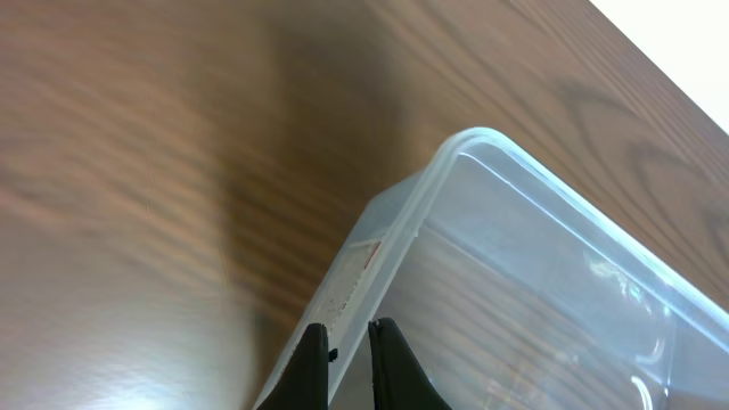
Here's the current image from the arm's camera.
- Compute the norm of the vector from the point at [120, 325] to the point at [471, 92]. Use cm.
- About 25.2 cm apart.
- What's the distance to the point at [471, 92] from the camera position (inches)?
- I'd say 10.4 in.
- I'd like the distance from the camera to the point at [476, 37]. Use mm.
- 273 mm from the camera.
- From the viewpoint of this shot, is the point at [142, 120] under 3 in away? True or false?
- False
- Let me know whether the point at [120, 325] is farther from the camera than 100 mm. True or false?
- True
